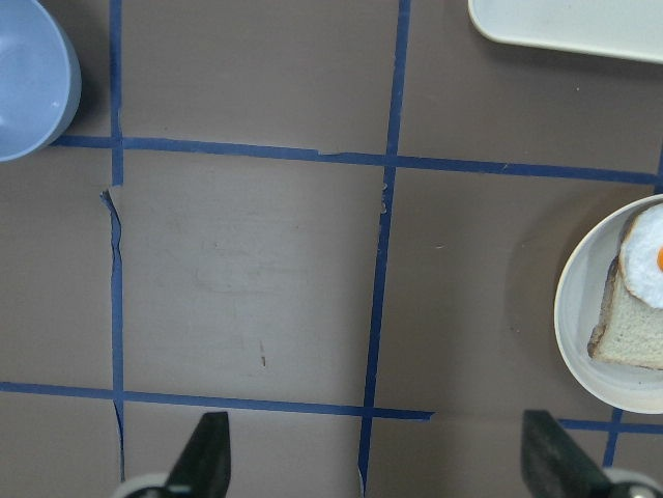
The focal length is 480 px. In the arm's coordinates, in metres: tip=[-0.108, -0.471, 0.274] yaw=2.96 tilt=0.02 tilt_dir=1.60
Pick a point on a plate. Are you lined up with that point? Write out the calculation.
Plate: pixel (629, 388)
Going straight down, the gripper lands at: (349, 274)
Offset right in the picture ~ 0.260 m
Offset up in the picture ~ -0.113 m
Picture right, in the arm's axes = (cos(yaw), sin(yaw)) = (cos(2.96), sin(2.96)) = (-0.984, 0.181)
Picture up, in the arm's axes = (-sin(yaw), cos(yaw)) = (-0.181, -0.984)
Move = offset right * picture right + offset up * picture up = 0.260 * (-0.984, 0.181) + (-0.113) * (-0.181, -0.984) = (-0.235, 0.158) m
New position = tip + move = (-0.108, -0.471) + (-0.235, 0.158) = (-0.343, -0.313) m
Length of the move = sqrt((-0.235)**2 + 0.158**2) = 0.283 m
Lined up (within 0.02 m)? 0.283 >= 0.02, so no
